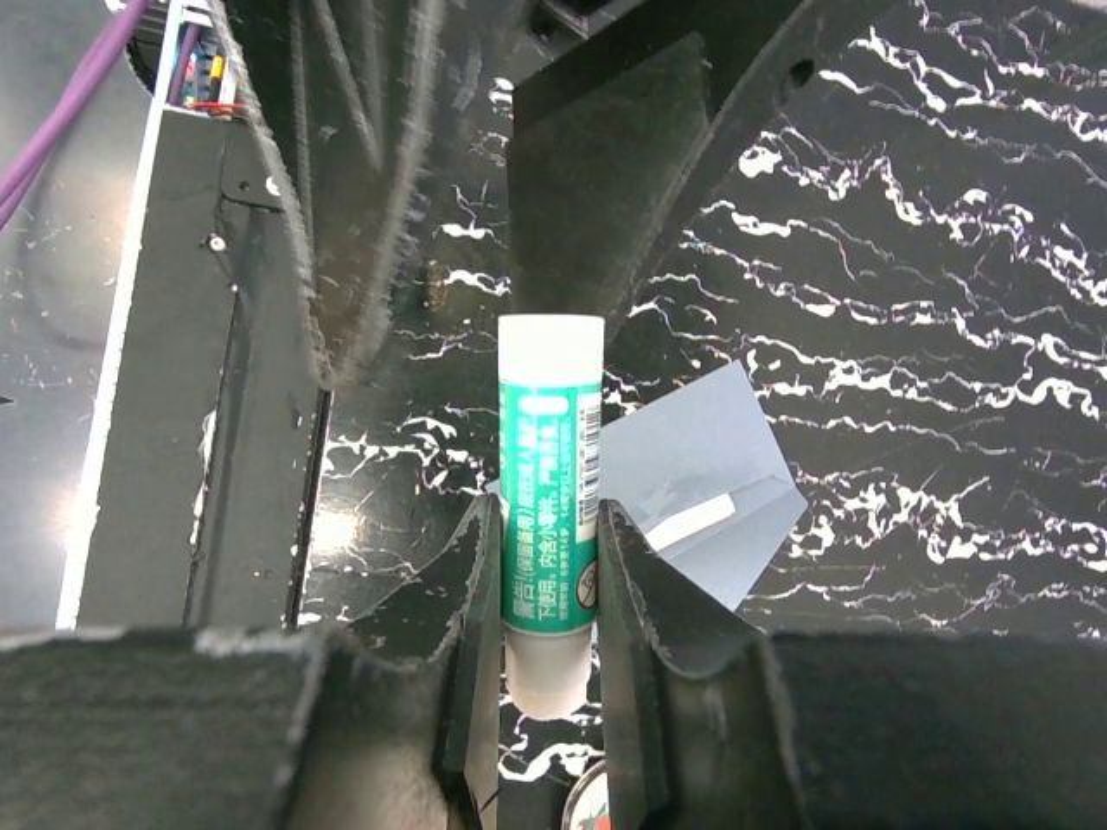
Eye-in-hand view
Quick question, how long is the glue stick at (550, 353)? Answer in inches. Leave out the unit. 3.1
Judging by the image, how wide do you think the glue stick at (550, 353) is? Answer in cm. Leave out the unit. 1.7
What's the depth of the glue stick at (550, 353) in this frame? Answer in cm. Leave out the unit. 12.0
